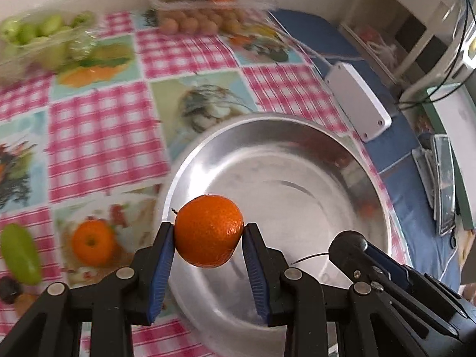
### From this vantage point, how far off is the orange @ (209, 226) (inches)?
4.3 inches

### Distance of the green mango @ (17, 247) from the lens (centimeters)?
13.5 centimeters

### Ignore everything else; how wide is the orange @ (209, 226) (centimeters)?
3.3 centimeters

